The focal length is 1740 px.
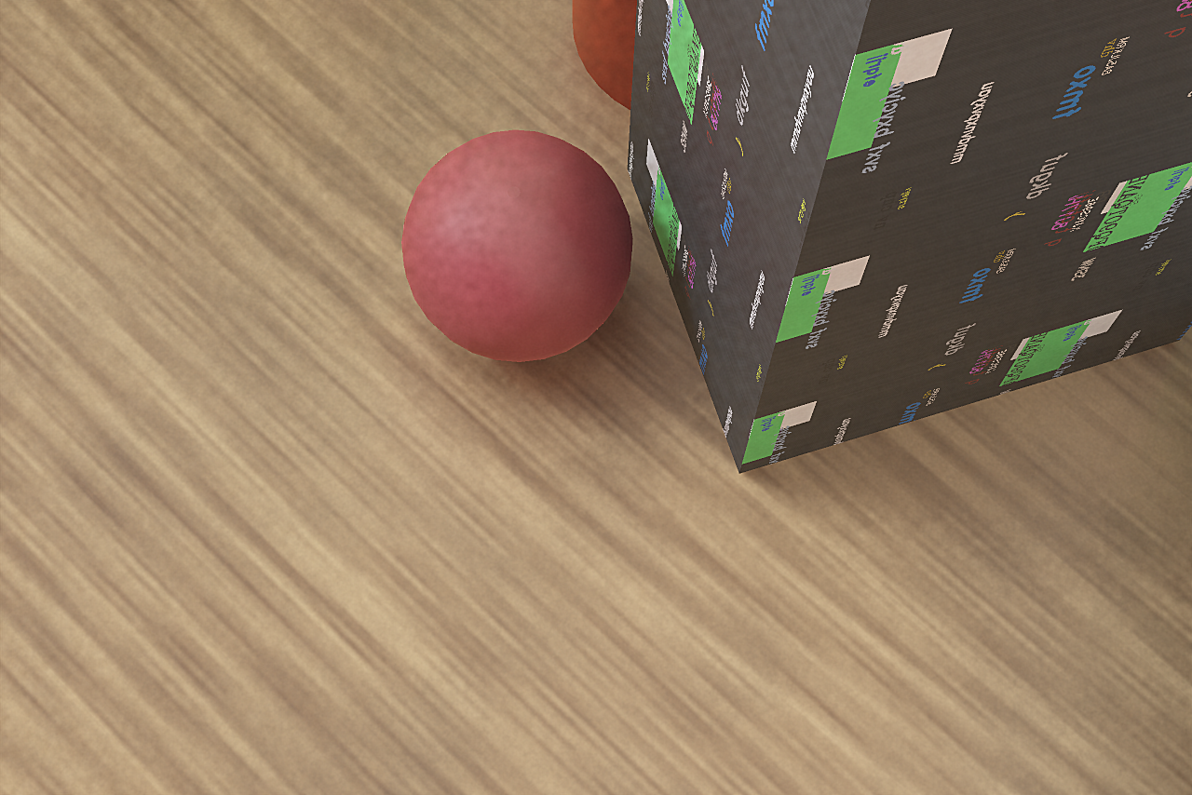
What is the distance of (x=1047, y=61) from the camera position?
0.639ft

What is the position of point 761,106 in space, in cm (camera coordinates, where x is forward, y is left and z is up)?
(22.1, -2.1, 3.7)

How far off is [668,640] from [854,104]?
130mm

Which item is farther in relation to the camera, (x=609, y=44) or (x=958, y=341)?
(x=609, y=44)

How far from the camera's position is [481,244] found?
281 mm

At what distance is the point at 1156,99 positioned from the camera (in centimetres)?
21.4

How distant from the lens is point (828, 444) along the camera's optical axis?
12.07 inches

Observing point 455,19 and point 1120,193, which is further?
point 455,19

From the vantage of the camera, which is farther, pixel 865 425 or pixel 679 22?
pixel 865 425

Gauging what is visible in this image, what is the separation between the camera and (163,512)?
303 millimetres

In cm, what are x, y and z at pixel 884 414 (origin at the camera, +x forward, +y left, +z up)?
(30.1, -5.0, -0.3)

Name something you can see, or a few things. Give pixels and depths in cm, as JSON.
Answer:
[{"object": "ball", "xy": [517, 246], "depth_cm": 28.0}]

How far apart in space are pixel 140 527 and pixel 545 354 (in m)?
0.077

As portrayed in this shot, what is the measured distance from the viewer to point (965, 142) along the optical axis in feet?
0.682

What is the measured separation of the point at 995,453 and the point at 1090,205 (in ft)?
0.257

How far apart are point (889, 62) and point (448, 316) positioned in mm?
122

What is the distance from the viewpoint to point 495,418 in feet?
1.017

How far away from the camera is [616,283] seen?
0.960ft
